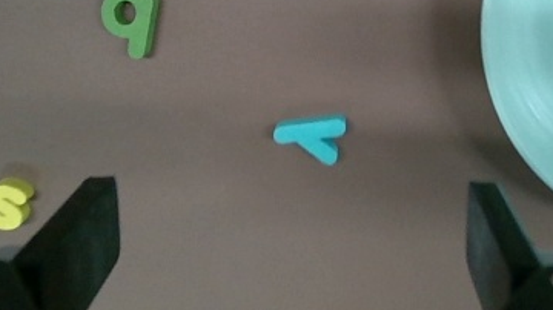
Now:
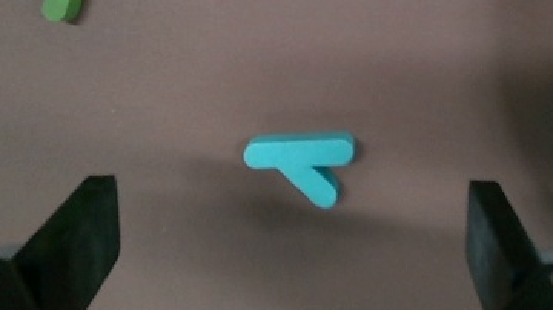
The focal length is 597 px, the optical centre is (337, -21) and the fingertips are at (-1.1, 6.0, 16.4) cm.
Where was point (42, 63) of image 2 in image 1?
[129, 87]
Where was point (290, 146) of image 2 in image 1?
[303, 127]
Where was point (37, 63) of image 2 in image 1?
[126, 87]
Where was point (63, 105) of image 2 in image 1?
[146, 113]
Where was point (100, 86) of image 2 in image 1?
[170, 99]
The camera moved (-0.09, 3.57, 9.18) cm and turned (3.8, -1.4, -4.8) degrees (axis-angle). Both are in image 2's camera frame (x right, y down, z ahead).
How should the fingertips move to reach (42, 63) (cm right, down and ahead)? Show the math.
In image 1: (129, 87)
Lens distortion: small
With the camera's turn undone = (129, 87) rotated by (-3.8, 1.4, 4.8) degrees = (133, 110)
Parallax in x = 133 − 42 = 91 px
Pixels from centre = 133 − 337 = -204 px
Depth = (focal length × move right − pixels from centre × move ahead) ÷ parallax = (597 × (-0.09) − (-204) × 9.18) ÷ 91 = (-53.73 − (-1872.72)) ÷ 91 = 1818.99 ÷ 91 = 20.0 cm
Right of the camera = (x − centre x) × depth ÷ focal length = (42 − 337) × 20.0 ÷ 597 = -9.9 cm
Down from the camera = (y − centre y) × depth ÷ focal length = (63 − (-21)) × 20.0 ÷ 597 = 2.8 cm
Offset = (right, down, depth) − fingertips = (-9.9, 2.8, 20.0) − (-1.1, 6.0, 16.4) = (-8.8, -3.2, 3.6) cm
Between the fingers? no
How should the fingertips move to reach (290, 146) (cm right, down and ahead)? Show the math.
In image 1: (303, 127)
Lens distortion: small
With the camera's turn undone = (303, 127) rotated by (-3.8, 1.4, 4.8) degrees = (303, 167)
Parallax in y = 167 − 146 = 21 px
Pixels from centre = 167 − (-21) = 188 px
Depth = (focal length × move down − pixels from centre × move ahead) ÷ parallax = (597 × 3.57 − 188 × 9.18) ÷ 21 = (2131.29 − 1725.84) ÷ 21 = 405.45 ÷ 21 = 19.3 cm
Right of the camera = (x − centre x) × depth ÷ focal length = (290 − 337) × 19.3 ÷ 597 = -1.5 cm
Down from the camera = (y − centre y) × depth ÷ focal length = (146 − (-21)) × 19.3 ÷ 597 = 5.4 cm
Offset = (right, down, depth) − fingertips = (-1.5, 5.4, 19.3) − (-1.1, 6.0, 16.4) = (-0.4, -0.6, 2.9) cm
Between the fingers? no
